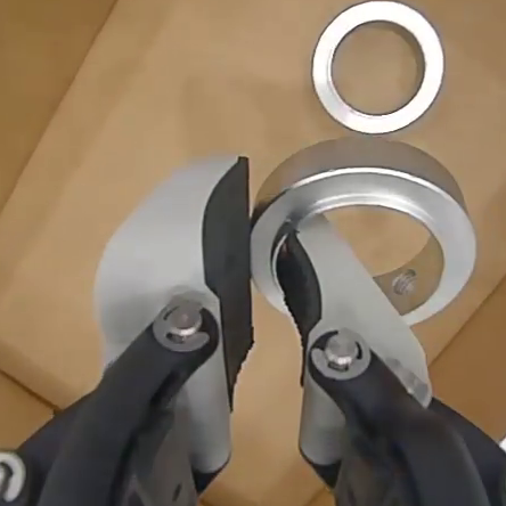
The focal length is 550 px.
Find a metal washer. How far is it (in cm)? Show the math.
Location: (396, 14)
Edge pixels: (312, 66), (443, 66)
Size in the image = 443 - 312 = 131 px
Real size: about 4.9 cm
Distance = focal length * real size / size in the image = 550 * 4.9 / 131 = 20.6 cm
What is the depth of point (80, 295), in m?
0.256
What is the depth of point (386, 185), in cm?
11.4
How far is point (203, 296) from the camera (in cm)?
8.9
